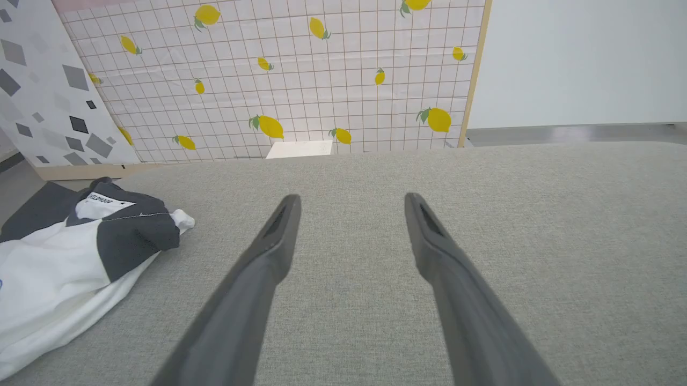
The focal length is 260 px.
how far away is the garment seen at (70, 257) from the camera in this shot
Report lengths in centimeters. The camera is 21.9 centimeters from the garment seen at (70, 257).
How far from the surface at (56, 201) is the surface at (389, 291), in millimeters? I'd say 416 millimeters.
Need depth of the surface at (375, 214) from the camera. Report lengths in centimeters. Approximately 31.0 centimeters.
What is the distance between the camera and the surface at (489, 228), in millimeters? The camera is 279 millimeters from the surface at (489, 228).
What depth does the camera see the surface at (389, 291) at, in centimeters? 23.2 centimeters, roughly.
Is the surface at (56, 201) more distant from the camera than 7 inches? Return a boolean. true
